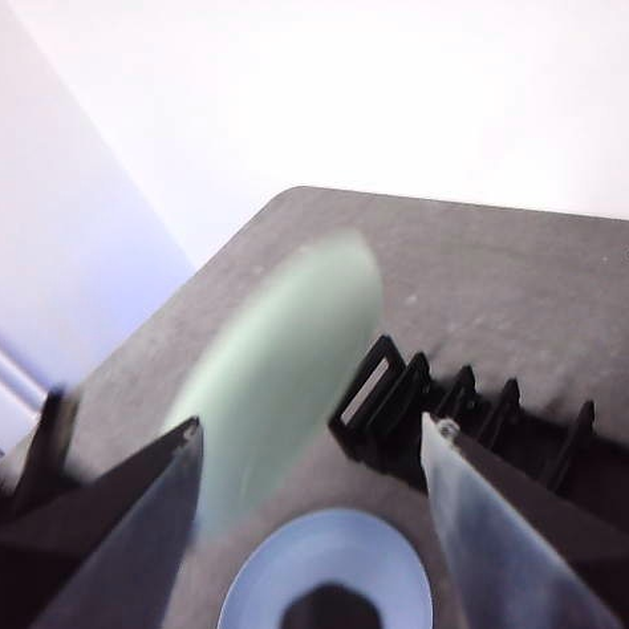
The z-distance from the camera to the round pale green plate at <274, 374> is 319 mm.
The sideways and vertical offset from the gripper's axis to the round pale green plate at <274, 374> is 27 mm left and 72 mm down.
